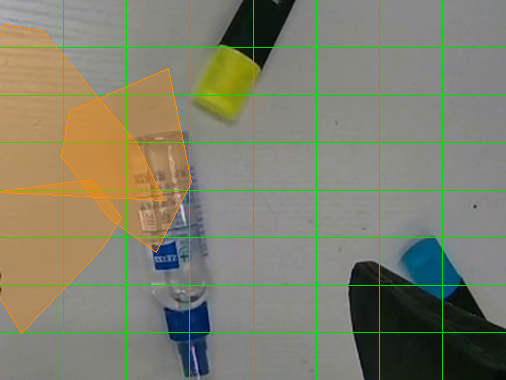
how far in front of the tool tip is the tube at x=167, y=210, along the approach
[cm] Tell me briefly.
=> Looks like 9.9 cm.
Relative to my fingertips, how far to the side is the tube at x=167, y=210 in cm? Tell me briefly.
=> That's 0.7 cm left.
